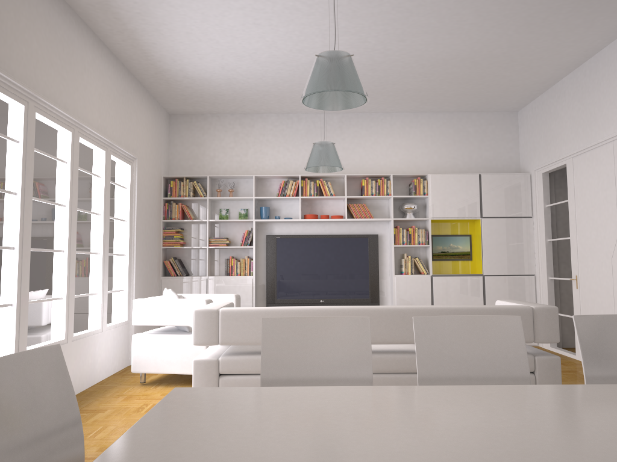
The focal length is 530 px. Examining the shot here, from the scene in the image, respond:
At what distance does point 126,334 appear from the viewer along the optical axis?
620cm

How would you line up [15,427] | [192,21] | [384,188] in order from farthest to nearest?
[384,188] > [192,21] > [15,427]

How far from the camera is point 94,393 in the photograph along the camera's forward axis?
194 inches

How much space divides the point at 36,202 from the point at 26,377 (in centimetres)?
325

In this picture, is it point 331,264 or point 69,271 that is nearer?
point 69,271

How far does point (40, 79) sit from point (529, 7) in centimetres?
429

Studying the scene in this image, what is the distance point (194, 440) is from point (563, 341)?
286 inches

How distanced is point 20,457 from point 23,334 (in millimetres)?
3078

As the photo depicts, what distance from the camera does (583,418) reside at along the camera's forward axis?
4.85ft

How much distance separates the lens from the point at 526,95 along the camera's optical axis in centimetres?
742

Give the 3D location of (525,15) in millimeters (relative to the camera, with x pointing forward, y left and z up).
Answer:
(5045, -2045, 1934)

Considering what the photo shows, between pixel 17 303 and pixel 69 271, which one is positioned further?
pixel 69 271

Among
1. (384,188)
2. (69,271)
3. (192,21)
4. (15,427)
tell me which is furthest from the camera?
(384,188)

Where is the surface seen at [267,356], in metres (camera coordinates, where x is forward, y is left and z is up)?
(2.28, 0.17, -0.58)

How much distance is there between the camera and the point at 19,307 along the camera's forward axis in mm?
3935

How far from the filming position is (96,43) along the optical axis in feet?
17.7

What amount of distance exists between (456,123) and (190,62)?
4.20m

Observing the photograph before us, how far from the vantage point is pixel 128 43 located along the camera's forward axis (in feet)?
18.4

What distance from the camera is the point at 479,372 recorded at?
2271mm

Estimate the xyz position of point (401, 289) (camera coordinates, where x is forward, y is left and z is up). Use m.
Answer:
(7.61, -1.33, -1.00)

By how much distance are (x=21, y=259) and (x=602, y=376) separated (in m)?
3.80

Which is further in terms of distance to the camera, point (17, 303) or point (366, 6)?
point (366, 6)

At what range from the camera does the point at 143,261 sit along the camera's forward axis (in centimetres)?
685
